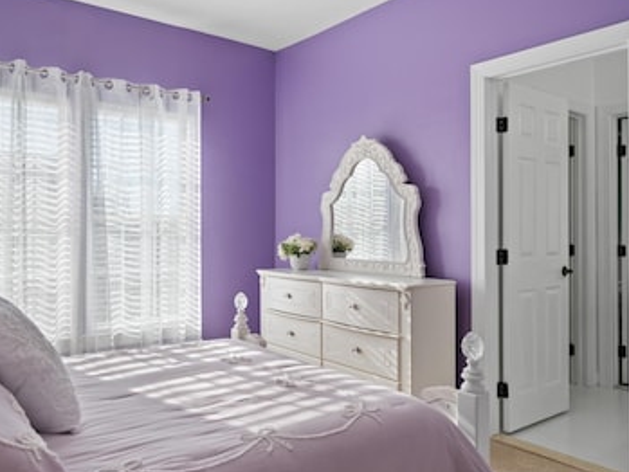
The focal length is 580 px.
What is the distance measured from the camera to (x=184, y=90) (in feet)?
14.0

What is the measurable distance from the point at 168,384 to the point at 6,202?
2.10 m

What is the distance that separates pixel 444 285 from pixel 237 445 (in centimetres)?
225

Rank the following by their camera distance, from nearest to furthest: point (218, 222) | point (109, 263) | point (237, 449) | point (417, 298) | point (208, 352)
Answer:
point (237, 449) < point (208, 352) < point (417, 298) < point (109, 263) < point (218, 222)

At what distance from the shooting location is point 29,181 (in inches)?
139

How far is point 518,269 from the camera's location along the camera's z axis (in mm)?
3630

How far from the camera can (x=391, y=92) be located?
400 centimetres

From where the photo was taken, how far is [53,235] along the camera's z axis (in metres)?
3.63

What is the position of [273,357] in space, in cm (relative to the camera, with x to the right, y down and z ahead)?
(-18, 53, 251)

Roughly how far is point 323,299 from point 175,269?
1210 mm

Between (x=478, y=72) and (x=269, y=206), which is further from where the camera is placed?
(x=269, y=206)

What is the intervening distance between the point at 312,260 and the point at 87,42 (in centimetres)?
225

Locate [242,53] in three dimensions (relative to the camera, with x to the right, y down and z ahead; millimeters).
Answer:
(-606, -1516, 4757)

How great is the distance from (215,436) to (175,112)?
3187mm

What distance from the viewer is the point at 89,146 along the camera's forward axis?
3.79m

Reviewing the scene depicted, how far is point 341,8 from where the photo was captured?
4.13 meters

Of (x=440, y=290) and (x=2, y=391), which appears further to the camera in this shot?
(x=440, y=290)

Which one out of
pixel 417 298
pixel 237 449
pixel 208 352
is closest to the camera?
pixel 237 449

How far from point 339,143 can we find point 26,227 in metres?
2.26

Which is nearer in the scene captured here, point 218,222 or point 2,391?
point 2,391

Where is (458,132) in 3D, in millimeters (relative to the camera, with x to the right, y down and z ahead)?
(871, -635, 3618)

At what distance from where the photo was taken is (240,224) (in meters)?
4.71

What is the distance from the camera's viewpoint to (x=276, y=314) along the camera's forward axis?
163 inches
